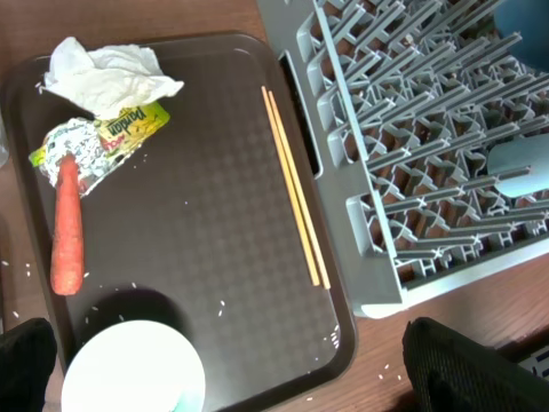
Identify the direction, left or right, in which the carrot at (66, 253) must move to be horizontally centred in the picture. Right.
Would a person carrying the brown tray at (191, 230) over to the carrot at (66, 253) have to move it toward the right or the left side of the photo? Left.
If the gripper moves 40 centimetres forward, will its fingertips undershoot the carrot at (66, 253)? No.
